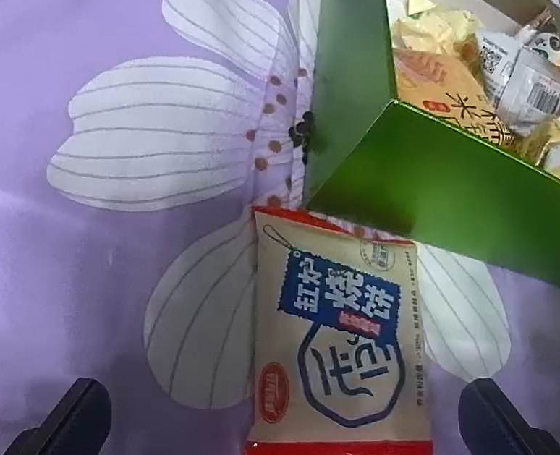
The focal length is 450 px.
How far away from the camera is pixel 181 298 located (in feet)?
0.48

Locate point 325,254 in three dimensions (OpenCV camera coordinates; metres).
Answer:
(0.016, 0.010, 0.160)

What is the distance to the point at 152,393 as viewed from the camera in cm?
12.7

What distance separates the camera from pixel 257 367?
13.5cm

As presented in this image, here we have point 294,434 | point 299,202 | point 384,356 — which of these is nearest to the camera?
point 294,434

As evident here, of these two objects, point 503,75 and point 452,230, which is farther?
point 503,75

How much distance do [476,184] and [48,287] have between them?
0.15m

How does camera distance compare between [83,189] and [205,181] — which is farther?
[205,181]

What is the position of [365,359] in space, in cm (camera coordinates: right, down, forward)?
(3.0, 4.6, 14.8)

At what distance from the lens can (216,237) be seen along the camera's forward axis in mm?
160

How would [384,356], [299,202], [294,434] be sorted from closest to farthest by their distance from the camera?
[294,434]
[384,356]
[299,202]

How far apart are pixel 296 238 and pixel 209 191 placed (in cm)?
3.8

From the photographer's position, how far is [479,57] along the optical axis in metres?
0.22

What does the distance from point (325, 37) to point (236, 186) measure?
3.91 inches

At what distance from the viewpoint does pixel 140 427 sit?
12.1 centimetres

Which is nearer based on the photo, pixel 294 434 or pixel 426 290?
pixel 294 434

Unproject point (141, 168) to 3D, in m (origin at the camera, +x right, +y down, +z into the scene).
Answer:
(-0.052, -0.022, 0.160)

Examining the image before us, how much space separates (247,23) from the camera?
8.45 inches

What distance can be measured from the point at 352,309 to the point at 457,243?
2.80 inches

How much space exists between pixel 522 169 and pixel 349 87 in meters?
0.07

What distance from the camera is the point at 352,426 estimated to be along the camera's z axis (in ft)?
0.44

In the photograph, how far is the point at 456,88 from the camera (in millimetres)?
204

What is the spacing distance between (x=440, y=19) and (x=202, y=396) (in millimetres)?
243
